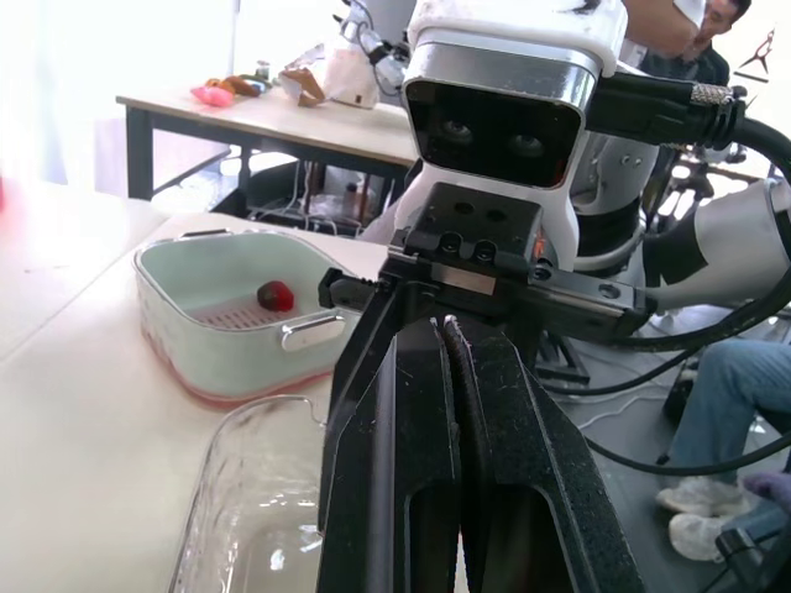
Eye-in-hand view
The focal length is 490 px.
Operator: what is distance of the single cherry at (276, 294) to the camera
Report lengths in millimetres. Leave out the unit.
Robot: 437
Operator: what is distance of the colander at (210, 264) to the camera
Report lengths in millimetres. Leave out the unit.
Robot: 429
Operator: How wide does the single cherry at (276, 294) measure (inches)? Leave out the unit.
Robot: 1.2
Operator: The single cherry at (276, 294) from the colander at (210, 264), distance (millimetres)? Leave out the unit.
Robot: 63
